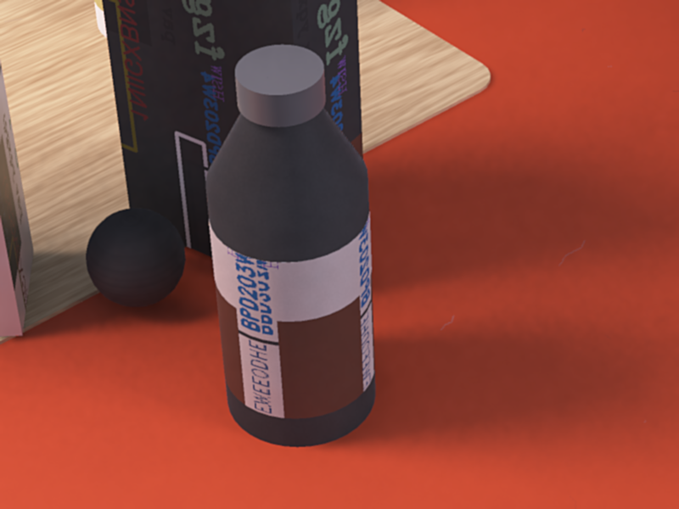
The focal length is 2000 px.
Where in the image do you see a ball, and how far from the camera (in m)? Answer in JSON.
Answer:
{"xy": [135, 257], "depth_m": 0.781}

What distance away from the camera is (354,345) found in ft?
2.380

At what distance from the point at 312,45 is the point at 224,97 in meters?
0.048

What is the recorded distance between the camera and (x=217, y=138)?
30.84 inches

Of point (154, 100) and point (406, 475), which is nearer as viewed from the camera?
point (406, 475)

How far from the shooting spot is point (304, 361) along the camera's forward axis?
2.354 ft

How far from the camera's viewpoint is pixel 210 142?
787 mm

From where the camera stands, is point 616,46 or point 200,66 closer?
point 200,66

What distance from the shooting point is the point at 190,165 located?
0.803m

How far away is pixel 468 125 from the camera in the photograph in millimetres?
898

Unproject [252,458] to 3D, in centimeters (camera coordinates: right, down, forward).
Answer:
(-3.2, 7.6, 74.1)

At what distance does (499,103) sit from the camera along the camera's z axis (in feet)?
2.986

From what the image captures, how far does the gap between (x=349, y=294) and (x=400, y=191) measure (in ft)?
0.530

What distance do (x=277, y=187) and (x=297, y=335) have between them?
6.2cm

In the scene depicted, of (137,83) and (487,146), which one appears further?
(487,146)

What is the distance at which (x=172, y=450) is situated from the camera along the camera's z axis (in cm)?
74.6

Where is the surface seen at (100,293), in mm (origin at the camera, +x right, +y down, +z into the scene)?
(-98, 16, 818)
